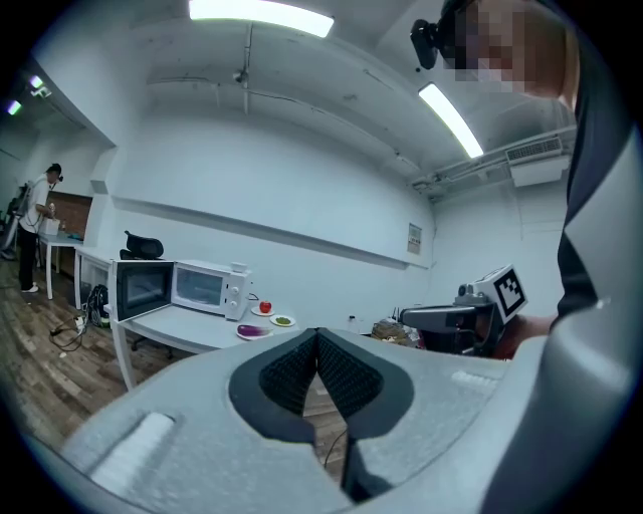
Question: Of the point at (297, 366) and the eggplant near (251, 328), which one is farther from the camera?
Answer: the eggplant near (251, 328)

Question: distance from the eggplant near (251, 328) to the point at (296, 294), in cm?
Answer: approximately 137.8 cm

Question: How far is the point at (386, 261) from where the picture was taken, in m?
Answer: approximately 2.543 m

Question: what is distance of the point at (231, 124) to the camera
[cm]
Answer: approximately 155.5 cm

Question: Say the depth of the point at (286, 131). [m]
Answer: approximately 1.836 m

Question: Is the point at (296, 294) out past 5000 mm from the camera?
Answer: no

